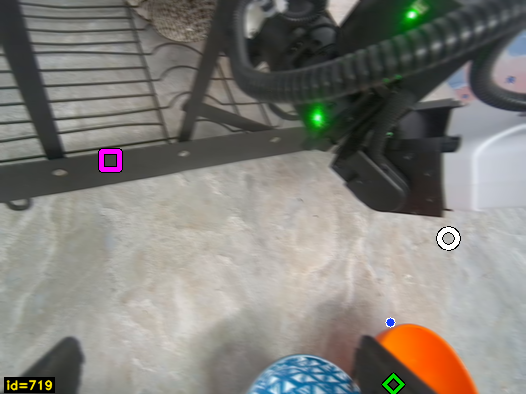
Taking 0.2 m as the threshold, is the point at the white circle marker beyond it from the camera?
yes
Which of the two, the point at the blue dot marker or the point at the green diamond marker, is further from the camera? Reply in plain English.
The point at the blue dot marker is the farther one.
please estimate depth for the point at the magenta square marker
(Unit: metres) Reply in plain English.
Somewhere near 0.200 m.
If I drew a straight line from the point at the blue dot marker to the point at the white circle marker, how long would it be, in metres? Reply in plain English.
I'd say 0.168 m.
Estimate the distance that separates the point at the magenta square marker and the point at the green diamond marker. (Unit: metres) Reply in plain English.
0.205 m
